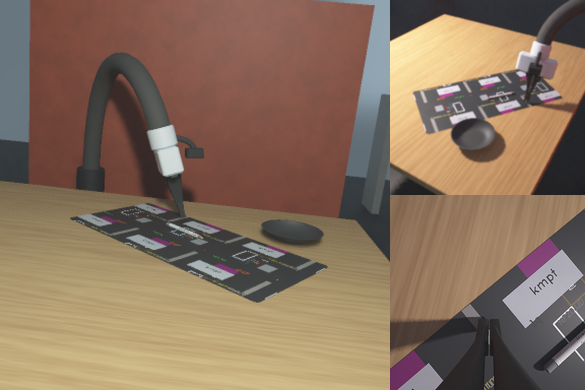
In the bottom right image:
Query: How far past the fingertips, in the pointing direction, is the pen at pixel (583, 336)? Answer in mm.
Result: 6 mm.
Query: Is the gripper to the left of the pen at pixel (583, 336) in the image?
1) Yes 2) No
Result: 1) Yes
